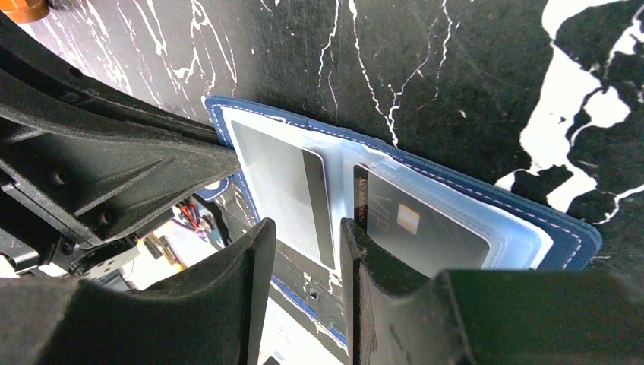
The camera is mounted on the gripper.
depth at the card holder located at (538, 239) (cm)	9.4
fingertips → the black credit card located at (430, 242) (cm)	5.5
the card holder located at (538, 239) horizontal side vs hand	right
